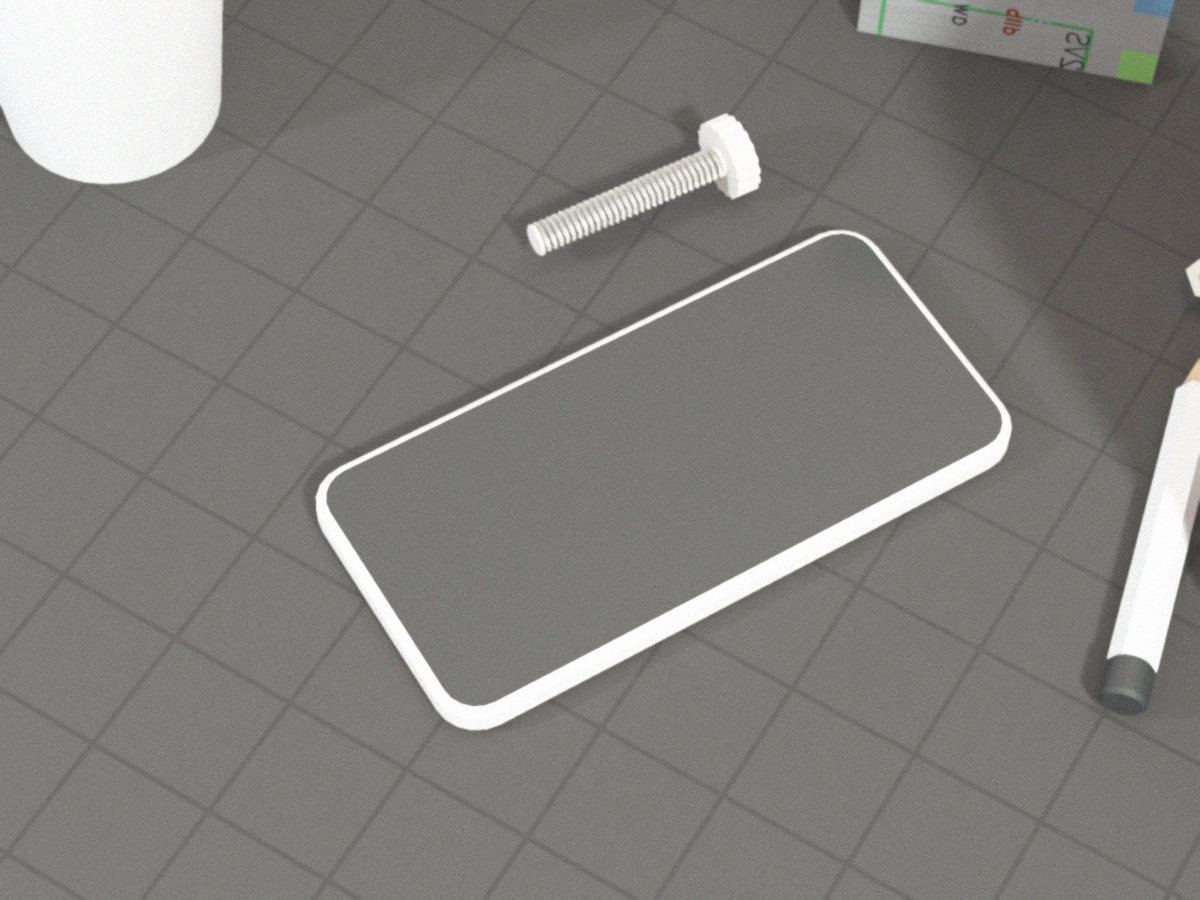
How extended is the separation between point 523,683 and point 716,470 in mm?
68

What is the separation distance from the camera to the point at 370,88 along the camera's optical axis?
732mm

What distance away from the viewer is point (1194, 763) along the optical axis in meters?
0.64

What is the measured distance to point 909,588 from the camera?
0.66m

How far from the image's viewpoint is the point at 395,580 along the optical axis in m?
0.65

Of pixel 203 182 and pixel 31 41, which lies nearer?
pixel 31 41

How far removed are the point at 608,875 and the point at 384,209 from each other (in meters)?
0.18

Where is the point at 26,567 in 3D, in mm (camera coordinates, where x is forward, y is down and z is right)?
(658, 26, -126)

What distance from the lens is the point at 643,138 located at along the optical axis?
72.5 cm

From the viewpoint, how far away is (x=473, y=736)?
2.093ft

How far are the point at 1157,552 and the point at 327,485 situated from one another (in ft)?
0.60

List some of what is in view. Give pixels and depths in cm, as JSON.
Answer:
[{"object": "phone", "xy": [658, 476], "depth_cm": 66.4}]

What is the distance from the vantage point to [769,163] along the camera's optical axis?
722mm

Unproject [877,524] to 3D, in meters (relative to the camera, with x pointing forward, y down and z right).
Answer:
(0.665, 0.017, 0.061)

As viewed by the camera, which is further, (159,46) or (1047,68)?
(1047,68)

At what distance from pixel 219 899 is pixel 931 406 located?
7.59 inches

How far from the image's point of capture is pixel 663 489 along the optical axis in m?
0.66
